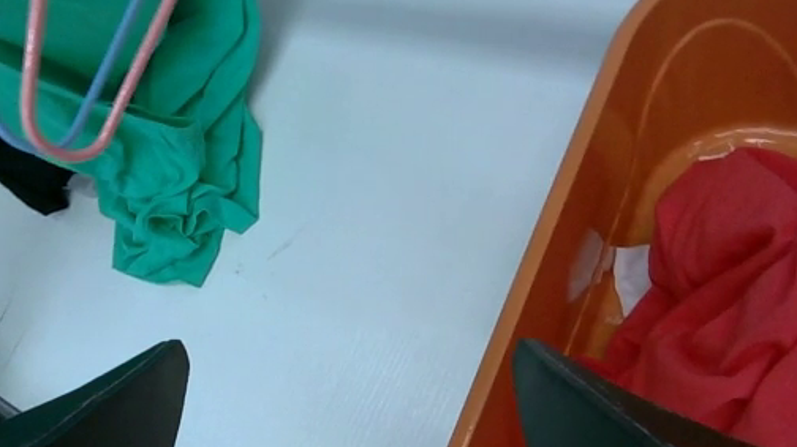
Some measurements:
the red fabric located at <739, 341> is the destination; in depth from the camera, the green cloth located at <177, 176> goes closer
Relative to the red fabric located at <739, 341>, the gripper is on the left.
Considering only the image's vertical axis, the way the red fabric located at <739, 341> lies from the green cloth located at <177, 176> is down.
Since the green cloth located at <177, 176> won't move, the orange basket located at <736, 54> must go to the left in the image to meet it.
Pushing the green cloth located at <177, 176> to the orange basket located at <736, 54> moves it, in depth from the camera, closer
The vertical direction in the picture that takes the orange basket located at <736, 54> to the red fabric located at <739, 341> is down.
